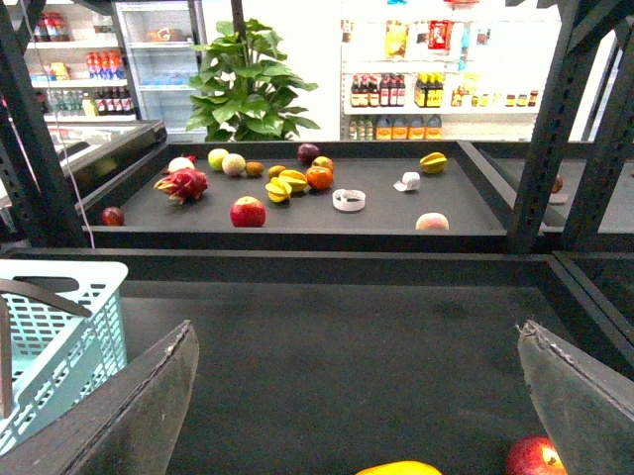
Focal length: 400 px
**Question:** How far away from the viewer does the spot at pixel (130, 208) sit? (Unit: cm) Just the number.
**Answer:** 119.4

**Question:** Kindly provide the distance between the spot at pixel (522, 297) and the spot at pixel (403, 342). (Unit: cm) Just the number.
**Answer:** 28.7

**Question:** Can you tell how far the spot at pixel (522, 297) is from the camera? (Unit: cm) Just the number.
**Answer:** 79.5

**Question:** Any idea how far the spot at pixel (437, 208) is from the spot at pixel (459, 182)? (Unit: cm) Just the number.
**Answer:** 22.2

**Question:** how much behind the spot at pixel (462, 232) is the spot at pixel (362, 147)
(Unit: cm) Just the number.
**Answer:** 61.2

